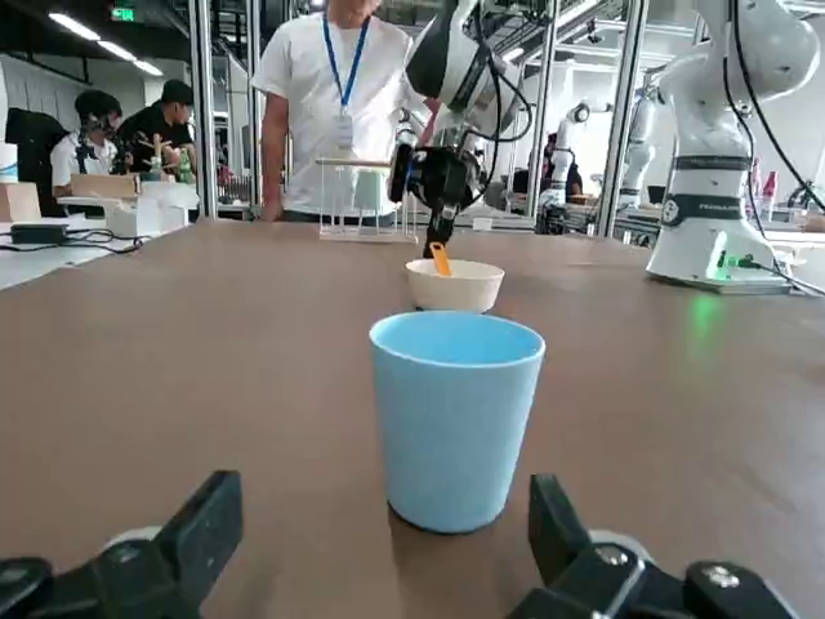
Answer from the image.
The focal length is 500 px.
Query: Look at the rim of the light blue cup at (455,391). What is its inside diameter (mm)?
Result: 69 mm
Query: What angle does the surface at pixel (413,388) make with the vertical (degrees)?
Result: 11°
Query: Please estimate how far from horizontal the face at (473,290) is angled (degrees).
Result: 80°
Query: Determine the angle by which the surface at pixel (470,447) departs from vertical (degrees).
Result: 9°
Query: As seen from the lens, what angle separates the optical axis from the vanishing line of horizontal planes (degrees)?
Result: 15°
